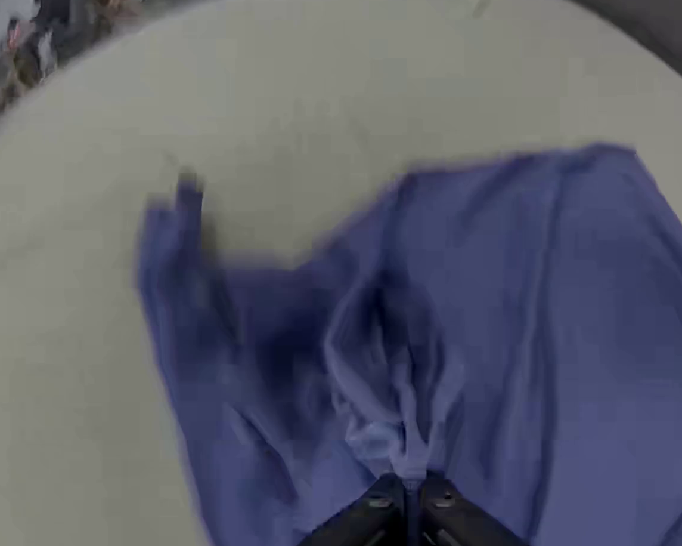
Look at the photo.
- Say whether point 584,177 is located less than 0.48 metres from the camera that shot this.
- Yes
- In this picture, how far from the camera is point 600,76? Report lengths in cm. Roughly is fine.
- 37 centimetres
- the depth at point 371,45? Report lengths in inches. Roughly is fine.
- 16 inches
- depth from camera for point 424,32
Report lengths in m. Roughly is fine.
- 0.44 metres
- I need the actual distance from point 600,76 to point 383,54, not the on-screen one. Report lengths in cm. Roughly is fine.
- 34 centimetres
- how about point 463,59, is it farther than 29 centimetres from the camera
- Yes
